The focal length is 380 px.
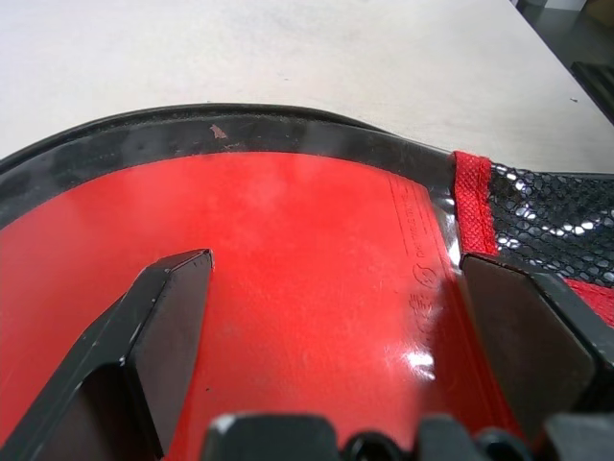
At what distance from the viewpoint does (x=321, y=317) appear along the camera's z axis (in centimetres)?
10.1

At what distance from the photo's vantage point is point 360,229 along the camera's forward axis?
118mm

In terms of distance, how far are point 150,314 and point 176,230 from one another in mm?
55

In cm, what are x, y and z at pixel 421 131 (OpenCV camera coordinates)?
(5.3, -4.6, 17.2)

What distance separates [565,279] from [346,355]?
0.070 meters

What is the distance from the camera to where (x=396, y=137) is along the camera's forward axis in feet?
0.456

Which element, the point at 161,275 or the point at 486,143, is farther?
the point at 486,143

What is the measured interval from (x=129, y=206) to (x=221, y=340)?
0.056m

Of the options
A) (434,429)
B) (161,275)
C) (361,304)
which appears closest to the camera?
(434,429)

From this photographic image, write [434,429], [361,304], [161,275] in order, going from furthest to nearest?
[361,304] > [161,275] > [434,429]

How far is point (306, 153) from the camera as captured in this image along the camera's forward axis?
0.139 metres

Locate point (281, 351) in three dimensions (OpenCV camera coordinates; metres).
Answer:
(-0.006, 0.030, 0.095)

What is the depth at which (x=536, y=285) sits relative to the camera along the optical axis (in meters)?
0.072

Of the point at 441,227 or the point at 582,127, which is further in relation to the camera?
the point at 582,127

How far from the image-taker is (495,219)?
11.9 cm

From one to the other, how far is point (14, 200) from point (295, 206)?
89 mm

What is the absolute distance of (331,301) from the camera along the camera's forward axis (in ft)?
0.340

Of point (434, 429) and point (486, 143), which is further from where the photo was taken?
point (486, 143)

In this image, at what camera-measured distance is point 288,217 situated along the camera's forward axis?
0.120 metres

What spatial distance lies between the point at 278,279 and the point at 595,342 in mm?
73

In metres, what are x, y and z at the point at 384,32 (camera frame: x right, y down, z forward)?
(0.053, -0.136, 0.252)

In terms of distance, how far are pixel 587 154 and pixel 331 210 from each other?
0.429 feet

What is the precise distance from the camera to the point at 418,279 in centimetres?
10.8
